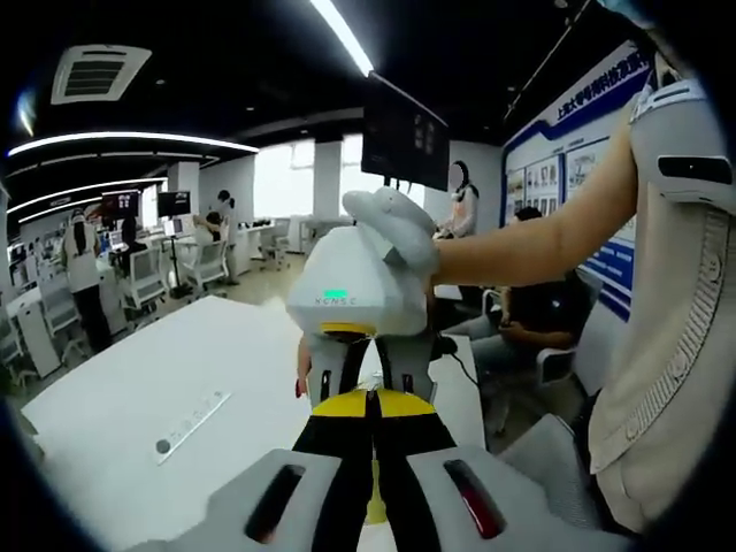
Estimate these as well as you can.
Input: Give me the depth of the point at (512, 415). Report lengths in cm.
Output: 112.5 cm.
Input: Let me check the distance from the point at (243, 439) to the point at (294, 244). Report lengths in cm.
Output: 486.6 cm.
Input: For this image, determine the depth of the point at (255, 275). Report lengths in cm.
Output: 390.9 cm.
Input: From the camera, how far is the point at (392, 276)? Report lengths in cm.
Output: 11.2 cm.
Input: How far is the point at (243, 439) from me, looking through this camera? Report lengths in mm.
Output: 348 mm.
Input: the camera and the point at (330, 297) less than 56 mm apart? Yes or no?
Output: No.
